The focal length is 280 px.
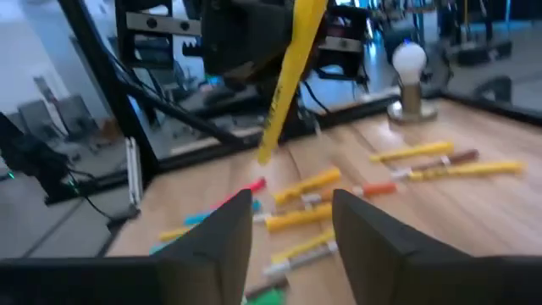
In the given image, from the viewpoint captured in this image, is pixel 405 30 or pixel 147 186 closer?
pixel 147 186

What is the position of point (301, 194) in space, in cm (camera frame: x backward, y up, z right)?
(-44.1, -6.3, 5.2)

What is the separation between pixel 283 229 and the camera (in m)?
0.38

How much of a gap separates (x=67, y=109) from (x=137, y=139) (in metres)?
4.21

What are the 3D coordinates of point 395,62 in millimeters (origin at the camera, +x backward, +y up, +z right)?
(-559, 189, 260)

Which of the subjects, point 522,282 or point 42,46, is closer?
point 522,282

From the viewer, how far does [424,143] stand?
48.8 centimetres

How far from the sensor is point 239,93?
3.349 ft

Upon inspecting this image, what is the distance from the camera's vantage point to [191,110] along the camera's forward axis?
0.99 meters

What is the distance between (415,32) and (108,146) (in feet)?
16.53

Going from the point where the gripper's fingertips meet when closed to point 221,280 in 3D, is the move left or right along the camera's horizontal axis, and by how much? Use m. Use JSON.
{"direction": "left", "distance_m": 0.021}

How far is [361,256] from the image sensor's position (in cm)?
8.1

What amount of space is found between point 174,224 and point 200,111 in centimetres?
59.5

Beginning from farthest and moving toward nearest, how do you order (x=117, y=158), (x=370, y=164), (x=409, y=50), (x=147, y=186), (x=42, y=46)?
(x=42, y=46)
(x=117, y=158)
(x=147, y=186)
(x=409, y=50)
(x=370, y=164)

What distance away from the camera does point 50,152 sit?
0.64 metres

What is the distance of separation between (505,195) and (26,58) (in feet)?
16.98

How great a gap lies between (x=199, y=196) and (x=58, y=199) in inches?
16.19

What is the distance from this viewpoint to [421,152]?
1.508ft

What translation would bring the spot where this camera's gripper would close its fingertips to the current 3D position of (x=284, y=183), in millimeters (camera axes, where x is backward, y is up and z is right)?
(-378, -32, 17)

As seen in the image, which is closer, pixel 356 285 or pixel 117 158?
pixel 356 285

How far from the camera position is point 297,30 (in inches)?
4.85

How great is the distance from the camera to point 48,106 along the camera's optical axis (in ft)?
12.42

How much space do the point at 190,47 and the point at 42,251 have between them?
2.60 meters

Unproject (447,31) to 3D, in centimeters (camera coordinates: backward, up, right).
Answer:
(-415.8, 187.6, 272.7)

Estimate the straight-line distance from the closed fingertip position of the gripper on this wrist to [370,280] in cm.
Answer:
4.1

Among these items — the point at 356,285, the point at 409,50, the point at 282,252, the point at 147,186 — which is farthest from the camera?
the point at 147,186

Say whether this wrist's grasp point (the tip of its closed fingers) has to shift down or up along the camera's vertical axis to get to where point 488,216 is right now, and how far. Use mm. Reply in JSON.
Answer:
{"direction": "down", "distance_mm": 51}
